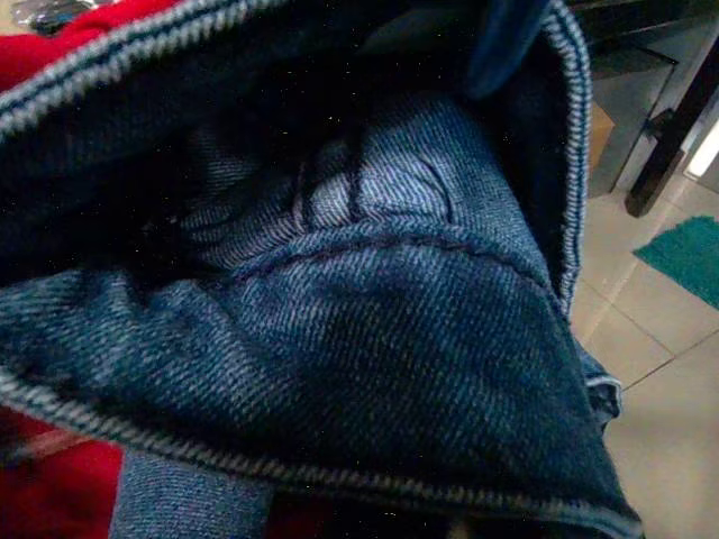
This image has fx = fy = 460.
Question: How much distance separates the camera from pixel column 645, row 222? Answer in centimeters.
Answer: 121.0 centimeters

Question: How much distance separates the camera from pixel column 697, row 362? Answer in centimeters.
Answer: 94.2 centimeters

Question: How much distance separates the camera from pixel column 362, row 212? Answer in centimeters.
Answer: 6.3 centimeters

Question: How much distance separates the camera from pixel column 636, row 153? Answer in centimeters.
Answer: 121.6 centimeters

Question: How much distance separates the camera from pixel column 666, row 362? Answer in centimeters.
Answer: 94.2 centimeters

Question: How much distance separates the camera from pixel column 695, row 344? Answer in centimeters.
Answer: 96.8 centimeters

